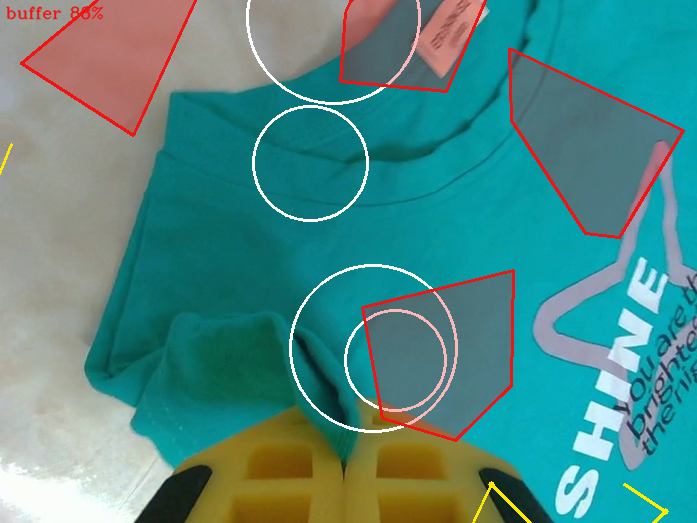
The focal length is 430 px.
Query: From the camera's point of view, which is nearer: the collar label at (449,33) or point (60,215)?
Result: Point (60,215)
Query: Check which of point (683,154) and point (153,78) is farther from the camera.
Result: Point (683,154)
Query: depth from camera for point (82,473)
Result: 5 inches
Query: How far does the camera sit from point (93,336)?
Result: 5 inches
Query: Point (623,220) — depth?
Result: 9 inches
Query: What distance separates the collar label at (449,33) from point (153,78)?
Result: 4 inches
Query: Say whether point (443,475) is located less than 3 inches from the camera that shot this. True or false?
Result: True
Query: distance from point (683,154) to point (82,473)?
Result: 12 inches
